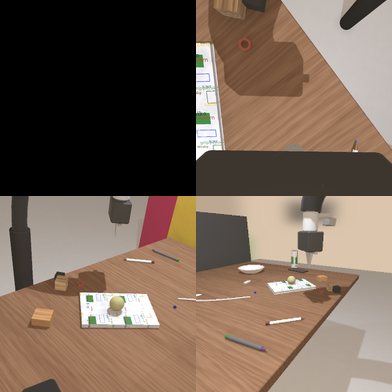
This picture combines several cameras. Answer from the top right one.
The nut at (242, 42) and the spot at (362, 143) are 11.1 inches apart.
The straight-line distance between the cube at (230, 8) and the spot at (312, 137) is 9.7 inches.
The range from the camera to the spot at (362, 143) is 11.7 inches.
